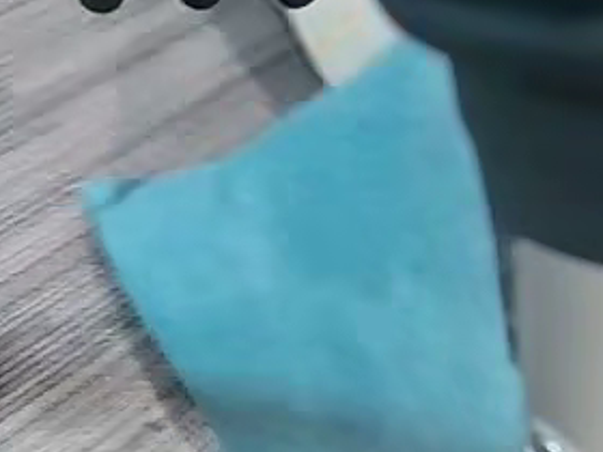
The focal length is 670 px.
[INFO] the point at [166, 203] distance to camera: 47.7cm
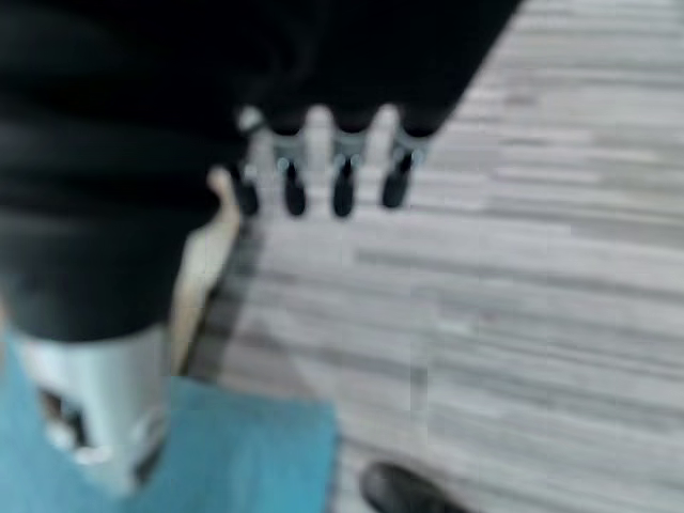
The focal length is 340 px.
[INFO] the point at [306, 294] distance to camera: 62.3cm
